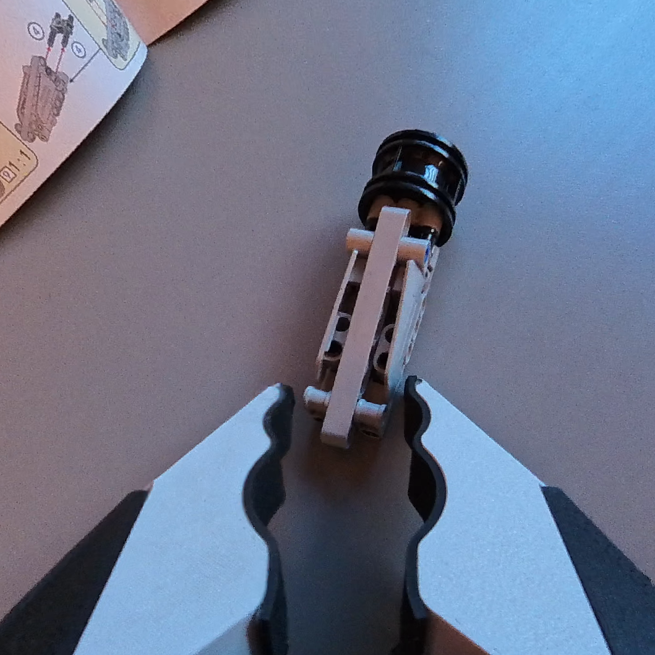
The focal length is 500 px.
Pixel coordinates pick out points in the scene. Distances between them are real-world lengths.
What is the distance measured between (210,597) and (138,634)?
0.035 ft

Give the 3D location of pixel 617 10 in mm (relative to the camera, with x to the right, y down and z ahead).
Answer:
(108, -112, 208)

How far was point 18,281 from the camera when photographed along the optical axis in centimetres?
21.2

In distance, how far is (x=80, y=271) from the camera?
0.678 feet

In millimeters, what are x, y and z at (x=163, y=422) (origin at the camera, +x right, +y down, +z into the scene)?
(-54, 34, 167)

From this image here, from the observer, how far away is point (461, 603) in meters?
0.064

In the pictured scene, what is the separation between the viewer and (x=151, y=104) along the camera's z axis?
0.243 meters

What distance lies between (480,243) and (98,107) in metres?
0.161

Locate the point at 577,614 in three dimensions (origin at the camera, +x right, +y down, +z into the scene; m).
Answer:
(0.035, 0.040, 0.061)

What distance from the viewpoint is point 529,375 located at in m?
0.147

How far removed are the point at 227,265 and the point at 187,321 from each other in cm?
2.5

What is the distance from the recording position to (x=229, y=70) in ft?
0.792

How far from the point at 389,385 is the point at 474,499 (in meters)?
0.054

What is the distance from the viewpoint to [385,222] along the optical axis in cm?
15.1

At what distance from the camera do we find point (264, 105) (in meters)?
0.227

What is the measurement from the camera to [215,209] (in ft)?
0.678
